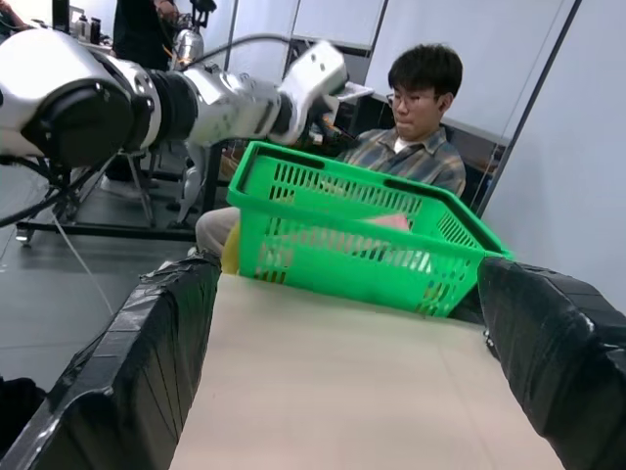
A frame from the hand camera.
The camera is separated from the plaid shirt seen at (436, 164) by 103 cm.
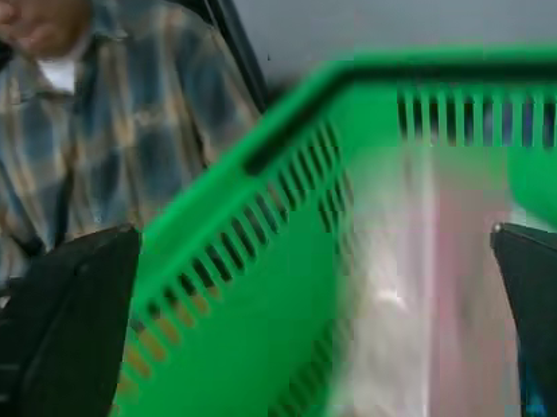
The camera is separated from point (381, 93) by 40 cm.
